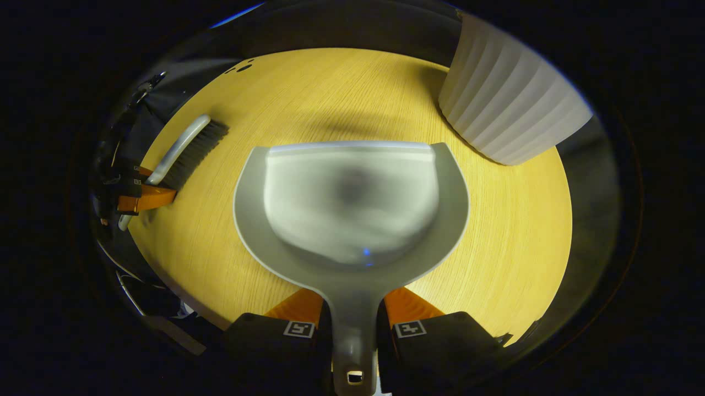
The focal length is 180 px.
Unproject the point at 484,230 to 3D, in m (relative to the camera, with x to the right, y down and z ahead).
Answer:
(0.152, 0.037, 0.161)

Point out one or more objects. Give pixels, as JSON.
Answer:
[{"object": "white ribbed garbage bin", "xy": [507, 104]}, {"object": "broom", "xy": [185, 145]}, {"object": "desktop", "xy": [524, 220]}]

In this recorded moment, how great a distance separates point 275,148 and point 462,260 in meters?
0.241

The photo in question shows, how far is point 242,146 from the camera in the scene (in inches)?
7.20

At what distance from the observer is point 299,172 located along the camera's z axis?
0.168 metres

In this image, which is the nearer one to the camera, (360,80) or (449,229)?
(449,229)

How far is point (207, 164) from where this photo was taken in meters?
0.179

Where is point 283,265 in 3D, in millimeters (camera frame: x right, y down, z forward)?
(-55, 57, 123)

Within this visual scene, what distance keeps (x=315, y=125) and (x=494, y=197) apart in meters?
0.242

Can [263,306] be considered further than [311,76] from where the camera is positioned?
No

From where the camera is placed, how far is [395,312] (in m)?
0.084

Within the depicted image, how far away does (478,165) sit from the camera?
0.179m

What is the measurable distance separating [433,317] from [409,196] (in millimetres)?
123

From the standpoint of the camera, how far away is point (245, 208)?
139mm

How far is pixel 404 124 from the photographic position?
0.622 ft

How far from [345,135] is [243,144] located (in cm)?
13.3

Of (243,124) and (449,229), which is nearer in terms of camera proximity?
(449,229)

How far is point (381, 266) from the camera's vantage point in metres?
0.141
